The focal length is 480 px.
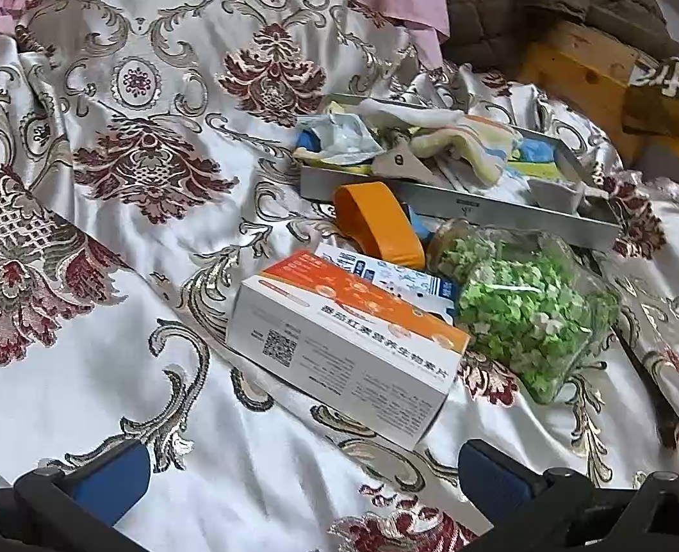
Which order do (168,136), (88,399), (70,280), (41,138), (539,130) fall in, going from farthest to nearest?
(539,130) → (168,136) → (41,138) → (70,280) → (88,399)

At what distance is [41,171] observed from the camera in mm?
300

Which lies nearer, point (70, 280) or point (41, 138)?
point (70, 280)

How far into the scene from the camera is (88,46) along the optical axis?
0.512m

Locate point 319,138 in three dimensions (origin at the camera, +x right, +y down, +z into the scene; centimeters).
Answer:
(-2.0, -15.4, 52.3)

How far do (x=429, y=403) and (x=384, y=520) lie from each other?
7.3 cm

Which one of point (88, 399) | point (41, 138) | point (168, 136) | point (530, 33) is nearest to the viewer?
point (88, 399)

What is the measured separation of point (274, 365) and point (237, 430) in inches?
2.82

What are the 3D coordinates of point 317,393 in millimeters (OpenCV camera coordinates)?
(-12, 66, 265)

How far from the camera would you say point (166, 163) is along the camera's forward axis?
1.385 feet

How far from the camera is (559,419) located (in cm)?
30.7

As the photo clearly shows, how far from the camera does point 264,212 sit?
448 mm

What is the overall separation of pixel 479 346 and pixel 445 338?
0.077 metres

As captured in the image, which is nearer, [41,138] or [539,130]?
[41,138]

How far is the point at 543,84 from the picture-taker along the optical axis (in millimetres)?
826

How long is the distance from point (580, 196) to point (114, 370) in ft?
1.554

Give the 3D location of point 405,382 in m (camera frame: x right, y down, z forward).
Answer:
(0.034, 0.054, 0.242)

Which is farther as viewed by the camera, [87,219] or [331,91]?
[331,91]

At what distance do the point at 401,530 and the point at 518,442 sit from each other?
145 mm

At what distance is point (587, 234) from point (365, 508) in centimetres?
41.6

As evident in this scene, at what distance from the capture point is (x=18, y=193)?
22.3cm

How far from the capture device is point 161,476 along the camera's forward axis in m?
0.180

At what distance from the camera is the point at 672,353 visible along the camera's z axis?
36.6cm
